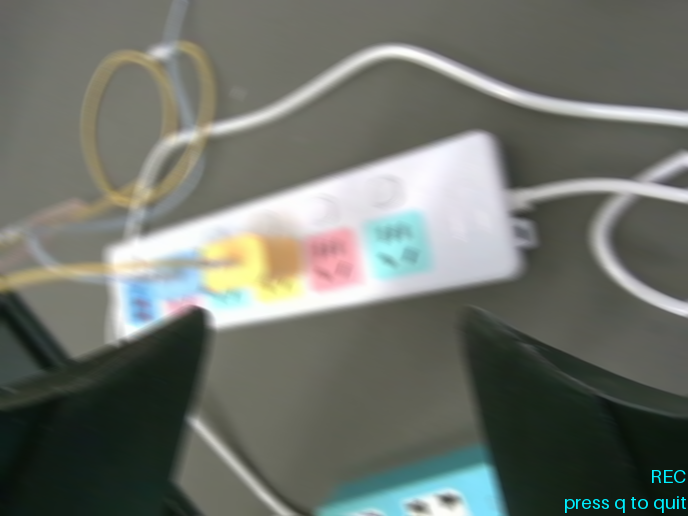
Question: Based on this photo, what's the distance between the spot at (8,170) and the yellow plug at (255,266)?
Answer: 15.5 inches

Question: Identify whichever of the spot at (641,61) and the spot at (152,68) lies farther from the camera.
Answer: The spot at (152,68)

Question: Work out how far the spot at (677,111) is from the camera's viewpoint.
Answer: 8.0 inches

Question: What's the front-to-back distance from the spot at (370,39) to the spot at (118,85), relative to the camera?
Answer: 3.9 inches

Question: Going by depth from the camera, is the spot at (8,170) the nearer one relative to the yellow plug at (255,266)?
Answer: No

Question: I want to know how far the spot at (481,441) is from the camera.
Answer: 9.8 inches

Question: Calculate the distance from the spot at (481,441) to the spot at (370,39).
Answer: 10.2 inches

